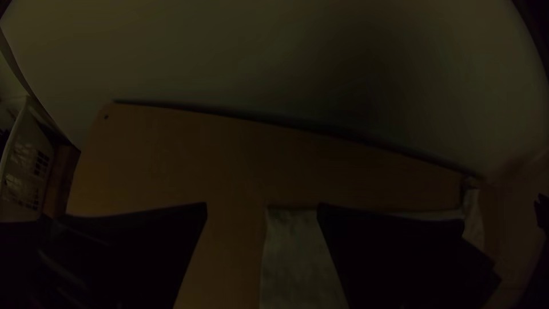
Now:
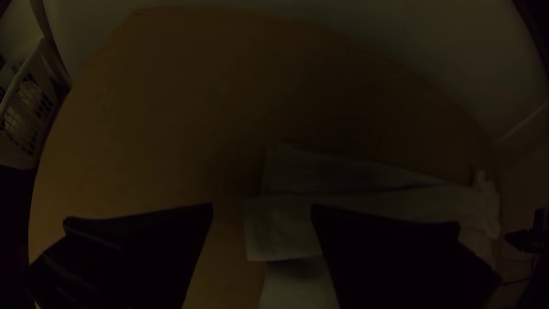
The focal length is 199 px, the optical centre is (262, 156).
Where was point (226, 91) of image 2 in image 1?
[208, 266]
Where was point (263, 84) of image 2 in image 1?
[244, 254]
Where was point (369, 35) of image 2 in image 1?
[380, 127]
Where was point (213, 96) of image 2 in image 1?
[197, 271]
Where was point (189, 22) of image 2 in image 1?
[163, 139]
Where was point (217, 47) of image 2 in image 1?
[195, 196]
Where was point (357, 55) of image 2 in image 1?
[361, 170]
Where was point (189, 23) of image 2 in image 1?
[163, 142]
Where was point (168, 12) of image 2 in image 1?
[141, 112]
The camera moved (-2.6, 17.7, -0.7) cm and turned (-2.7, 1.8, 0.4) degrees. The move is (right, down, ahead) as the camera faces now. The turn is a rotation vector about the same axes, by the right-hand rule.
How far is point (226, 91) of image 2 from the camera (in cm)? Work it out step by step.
In image 1: (208, 266)
Lens distortion: too large to triangulate
Estimated depth ≈ 19.5 cm
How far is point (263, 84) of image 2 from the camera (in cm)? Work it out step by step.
In image 1: (244, 254)
Lens distortion: too large to triangulate
Estimated depth ≈ 20.7 cm
